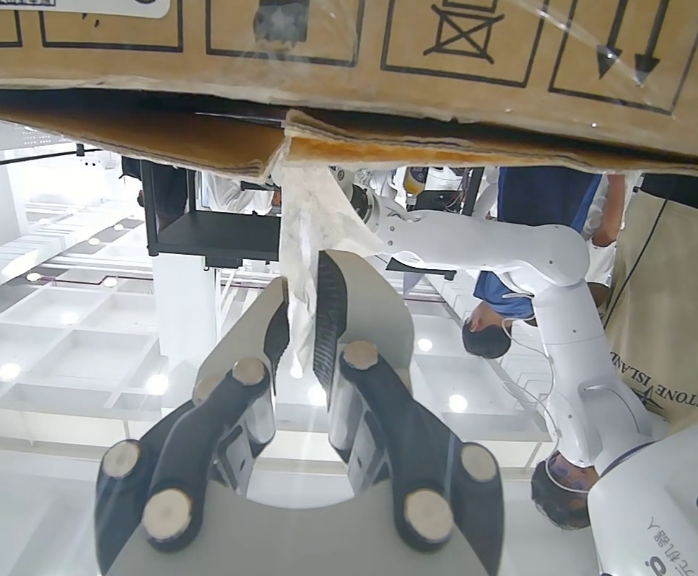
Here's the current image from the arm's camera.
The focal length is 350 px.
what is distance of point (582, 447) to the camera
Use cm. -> Around 54.1 centimeters.
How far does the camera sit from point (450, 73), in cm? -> Somewhere near 7.3 centimeters.
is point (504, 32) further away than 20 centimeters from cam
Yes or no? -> no
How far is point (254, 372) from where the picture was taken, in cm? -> Roughly 8.4 centimeters from the viewpoint.
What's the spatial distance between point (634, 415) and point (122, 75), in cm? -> Roughly 70.1 centimeters in a straight line.
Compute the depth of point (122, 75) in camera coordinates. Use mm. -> Estimated at 67 millimeters.
